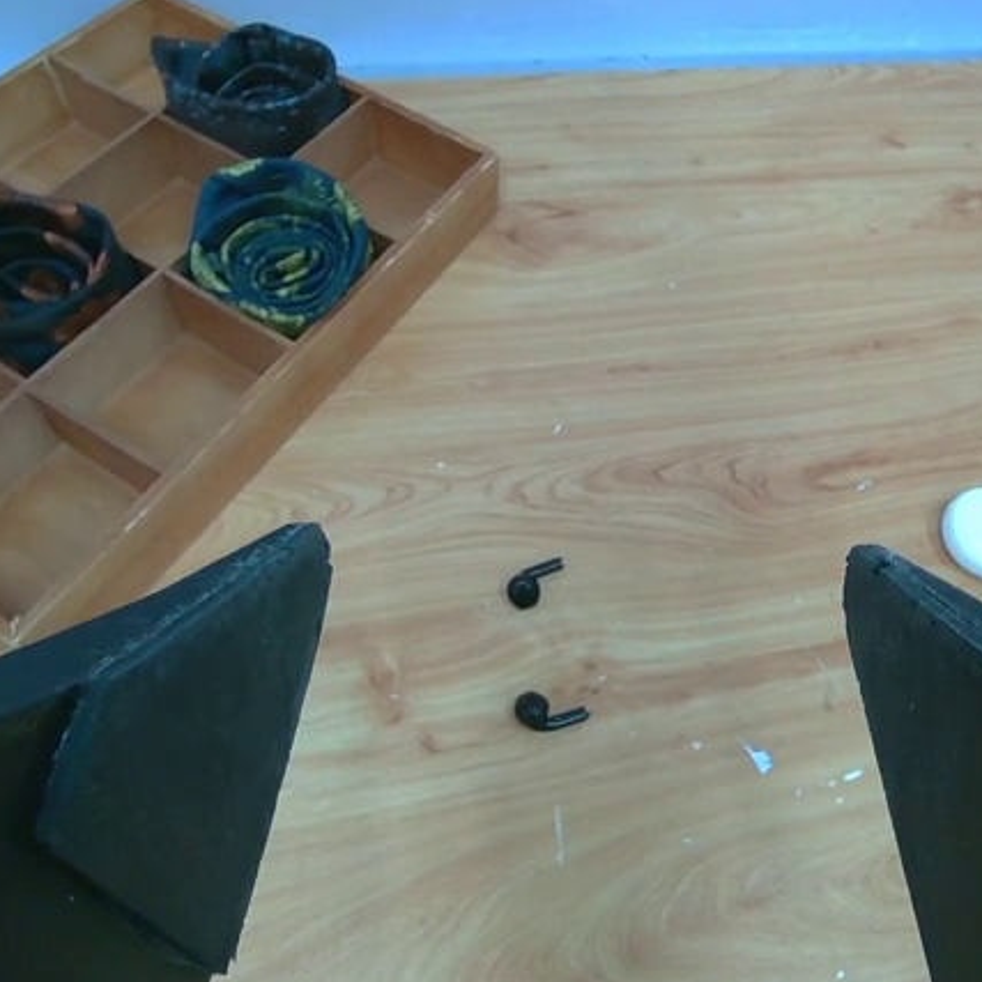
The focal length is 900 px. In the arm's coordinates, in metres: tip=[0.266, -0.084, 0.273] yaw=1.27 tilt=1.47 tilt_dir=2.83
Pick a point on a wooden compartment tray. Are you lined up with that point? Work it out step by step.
Wooden compartment tray: pixel (35, 495)
Where the gripper would land if it went straight down: (523, 849)
Offset right in the picture ≈ -0.239 m
Offset up in the picture ≈ 0.143 m
Picture right, in the arm's axes = (cos(yaw), sin(yaw)) = (cos(1.27), sin(1.27)) = (0.296, 0.955)
Picture up, in the arm's axes = (-sin(yaw), cos(yaw)) = (-0.955, 0.296)
Move = offset right × picture right + offset up × picture up = -0.239 × (0.296, 0.955) + 0.143 × (-0.955, 0.296) = (-0.207, -0.186) m
Target = tip + move = (0.266, -0.084) + (-0.207, -0.186) = (0.059, -0.270) m
Length of the move = √((-0.207)² + (-0.186)²) = 0.278 m
Lined up (within 0.02 m)? 0.278 ≥ 0.02, so no
